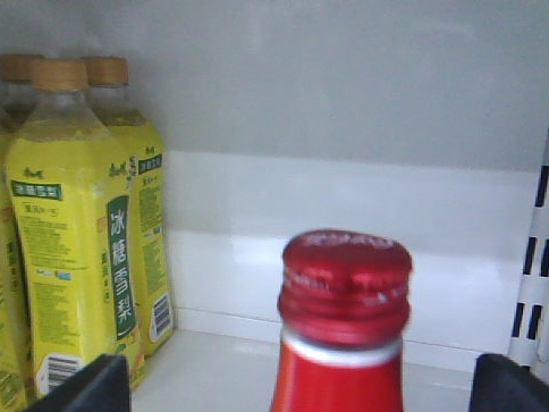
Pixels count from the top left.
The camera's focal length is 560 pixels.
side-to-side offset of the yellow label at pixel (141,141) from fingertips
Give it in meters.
0.11 m left.
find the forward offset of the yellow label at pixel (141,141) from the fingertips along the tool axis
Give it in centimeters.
30 cm.
